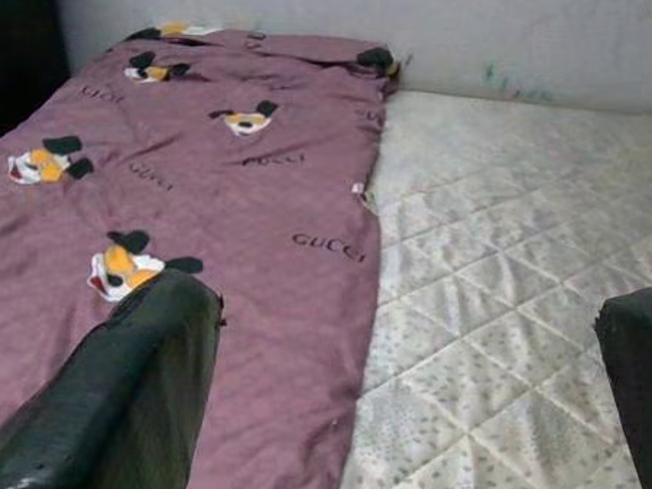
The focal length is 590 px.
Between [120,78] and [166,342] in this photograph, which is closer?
[166,342]

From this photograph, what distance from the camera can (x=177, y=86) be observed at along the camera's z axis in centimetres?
115.6

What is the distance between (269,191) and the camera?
0.851 m

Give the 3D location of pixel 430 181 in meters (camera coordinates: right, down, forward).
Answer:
(0.170, -0.101, 0.954)

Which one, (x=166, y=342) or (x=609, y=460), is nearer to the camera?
(x=166, y=342)

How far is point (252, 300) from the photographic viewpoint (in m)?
0.647

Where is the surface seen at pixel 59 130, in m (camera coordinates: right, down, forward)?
(-0.421, -0.179, 0.977)

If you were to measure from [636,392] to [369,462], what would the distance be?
1.451ft

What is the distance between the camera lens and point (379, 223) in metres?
0.824

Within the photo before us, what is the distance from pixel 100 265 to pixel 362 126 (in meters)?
0.528

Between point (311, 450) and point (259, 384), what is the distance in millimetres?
92

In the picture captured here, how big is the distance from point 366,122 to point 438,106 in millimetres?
267

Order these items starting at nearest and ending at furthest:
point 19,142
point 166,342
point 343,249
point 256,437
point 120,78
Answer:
point 166,342, point 256,437, point 343,249, point 19,142, point 120,78

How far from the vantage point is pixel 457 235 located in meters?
0.817

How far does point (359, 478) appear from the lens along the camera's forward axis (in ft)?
1.585

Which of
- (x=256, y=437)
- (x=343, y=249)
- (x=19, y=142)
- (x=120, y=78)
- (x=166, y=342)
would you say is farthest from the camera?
(x=120, y=78)

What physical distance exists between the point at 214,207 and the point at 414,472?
0.467 metres

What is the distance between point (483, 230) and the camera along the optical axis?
2.728 ft

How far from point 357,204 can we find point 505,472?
1.414 ft

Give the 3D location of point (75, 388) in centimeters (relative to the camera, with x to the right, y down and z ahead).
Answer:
(-2.7, 1.5, 6.4)

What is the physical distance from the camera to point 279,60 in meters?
1.236

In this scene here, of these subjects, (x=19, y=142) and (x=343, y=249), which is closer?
(x=343, y=249)

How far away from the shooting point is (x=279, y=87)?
3.826ft
